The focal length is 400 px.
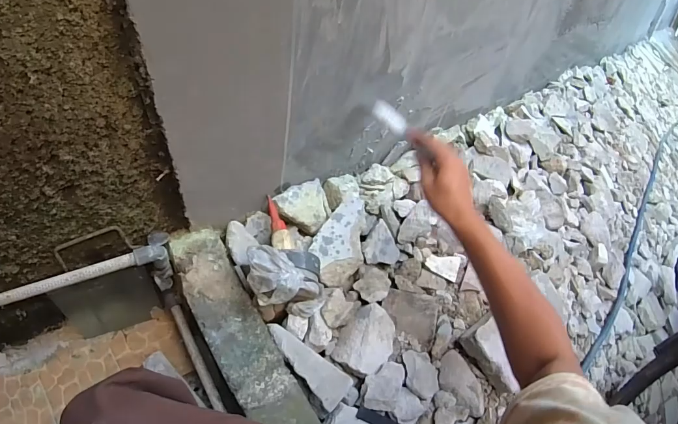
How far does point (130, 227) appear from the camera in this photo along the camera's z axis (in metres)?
0.61

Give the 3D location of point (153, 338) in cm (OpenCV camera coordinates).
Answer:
(-40.3, 28.8, 79.5)

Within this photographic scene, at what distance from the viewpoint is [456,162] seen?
22.85 inches

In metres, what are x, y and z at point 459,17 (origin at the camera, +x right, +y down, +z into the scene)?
(0.252, -0.357, 0.679)

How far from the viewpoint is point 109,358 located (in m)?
0.74

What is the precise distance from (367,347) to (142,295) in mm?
478

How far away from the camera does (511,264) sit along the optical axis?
1.562ft

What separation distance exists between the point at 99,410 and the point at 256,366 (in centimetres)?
38.9

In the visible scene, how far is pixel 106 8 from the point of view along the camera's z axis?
0.32 meters

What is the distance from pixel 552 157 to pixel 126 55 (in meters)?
1.20

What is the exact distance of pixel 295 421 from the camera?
605 millimetres

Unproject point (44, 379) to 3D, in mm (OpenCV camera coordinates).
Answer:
(-641, 394, 670)

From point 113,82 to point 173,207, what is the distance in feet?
0.93

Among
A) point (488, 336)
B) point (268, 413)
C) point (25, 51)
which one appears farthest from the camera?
point (488, 336)

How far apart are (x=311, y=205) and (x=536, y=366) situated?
523mm

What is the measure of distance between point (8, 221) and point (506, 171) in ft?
3.71

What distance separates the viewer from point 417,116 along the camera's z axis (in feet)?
2.92

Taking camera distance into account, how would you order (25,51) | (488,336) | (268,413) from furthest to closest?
1. (488,336)
2. (268,413)
3. (25,51)

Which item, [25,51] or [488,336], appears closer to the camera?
[25,51]

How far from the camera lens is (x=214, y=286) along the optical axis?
0.68 meters

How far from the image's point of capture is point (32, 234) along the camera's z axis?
474 millimetres
